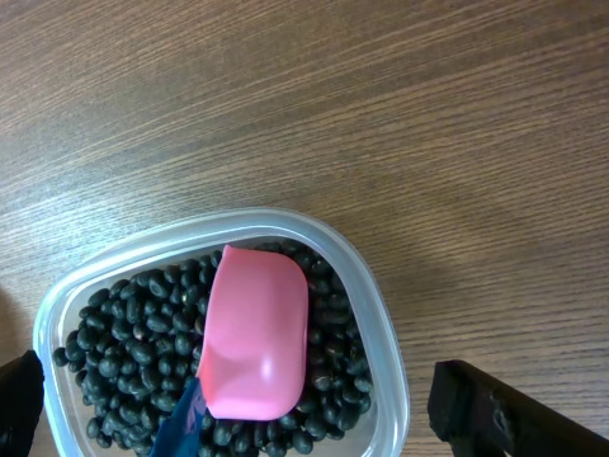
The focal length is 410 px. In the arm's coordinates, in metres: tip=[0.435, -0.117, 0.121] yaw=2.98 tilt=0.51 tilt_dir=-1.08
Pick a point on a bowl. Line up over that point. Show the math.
Bowl: pixel (187, 239)
Spot straight below the gripper: (304, 306)
Error right in the image ≈ -0.048 m
Error up in the image ≈ 0.027 m
Image right, in the arm's axes = (cos(yaw), sin(yaw)) = (cos(2.98), sin(2.98)) = (-0.987, 0.161)
Image up, in the arm's axes = (-sin(yaw), cos(yaw)) = (-0.161, -0.987)
Move = error right × image right + error up × image up = -0.048 × (-0.987, 0.161) + 0.027 × (-0.161, -0.987) = (0.043, -0.034) m
Target = tip + move = (0.435, -0.117) + (0.043, -0.034) = (0.478, -0.151) m
Length of the move = √(0.043² + (-0.034)²) = 0.055 m
Already lined up (within 0.02 m)? 0.055 ≥ 0.02, so no
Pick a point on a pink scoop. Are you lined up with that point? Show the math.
Pink scoop: pixel (251, 370)
Spot straight below the gripper: (304, 306)
Error right in the image ≈ -0.017 m
Error up in the image ≈ -0.021 m
Image right, in the arm's axes = (cos(yaw), sin(yaw)) = (cos(2.98), sin(2.98)) = (-0.987, 0.161)
Image up, in the arm's axes = (-sin(yaw), cos(yaw)) = (-0.161, -0.987)
Move = error right × image right + error up × image up = -0.017 × (-0.987, 0.161) + (-0.021) × (-0.161, -0.987) = (0.020, 0.018) m
Target = tip + move = (0.435, -0.117) + (0.020, 0.018) = (0.455, -0.099) m
Length of the move = √(0.020² + 0.018²) = 0.027 m
Lined up (within 0.02 m)? 0.027 ≥ 0.02, so no
